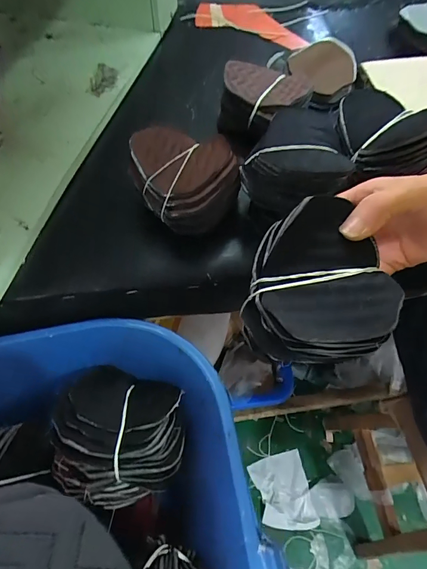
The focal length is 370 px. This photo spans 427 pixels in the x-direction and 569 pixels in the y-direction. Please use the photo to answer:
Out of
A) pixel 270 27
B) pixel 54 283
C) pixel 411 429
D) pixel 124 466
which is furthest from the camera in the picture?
pixel 270 27

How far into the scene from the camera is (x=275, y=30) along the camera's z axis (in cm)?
60.3

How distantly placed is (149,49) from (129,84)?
0.296ft

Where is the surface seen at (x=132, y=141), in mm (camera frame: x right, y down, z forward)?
(-82, -143, 375)

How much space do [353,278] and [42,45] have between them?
584mm

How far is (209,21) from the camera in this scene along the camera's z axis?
611mm

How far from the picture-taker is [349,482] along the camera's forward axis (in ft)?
2.978

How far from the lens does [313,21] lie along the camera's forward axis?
0.654 m

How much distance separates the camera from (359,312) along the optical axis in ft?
0.789

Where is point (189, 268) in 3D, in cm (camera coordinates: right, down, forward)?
(-2.4, -1.6, 37.8)

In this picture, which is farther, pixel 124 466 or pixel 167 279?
pixel 167 279

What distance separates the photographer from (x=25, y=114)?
0.467 m

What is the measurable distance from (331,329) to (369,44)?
0.674 metres

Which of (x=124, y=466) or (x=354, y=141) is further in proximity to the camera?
(x=354, y=141)

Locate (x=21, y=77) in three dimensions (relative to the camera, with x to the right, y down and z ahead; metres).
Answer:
(-0.262, -0.283, 0.510)

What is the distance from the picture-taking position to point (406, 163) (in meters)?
0.357

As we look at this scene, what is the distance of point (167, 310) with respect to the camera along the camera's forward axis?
414 mm

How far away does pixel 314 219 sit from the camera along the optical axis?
25.1 centimetres

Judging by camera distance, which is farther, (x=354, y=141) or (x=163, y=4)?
(x=163, y=4)

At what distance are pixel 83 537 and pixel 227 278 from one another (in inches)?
10.77

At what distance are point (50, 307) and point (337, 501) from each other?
2.759 ft

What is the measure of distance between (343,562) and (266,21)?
1.096m

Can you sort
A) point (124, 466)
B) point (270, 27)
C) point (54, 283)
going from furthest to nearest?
point (270, 27) → point (54, 283) → point (124, 466)
